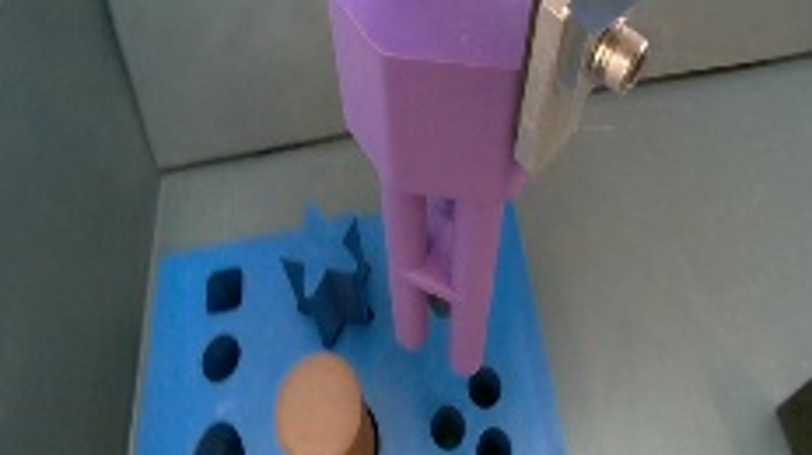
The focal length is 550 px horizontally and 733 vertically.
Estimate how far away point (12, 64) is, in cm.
32.6
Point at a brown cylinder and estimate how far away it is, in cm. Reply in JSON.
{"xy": [323, 421], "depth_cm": 25.2}
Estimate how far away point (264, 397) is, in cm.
31.0
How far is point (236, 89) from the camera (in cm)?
43.3
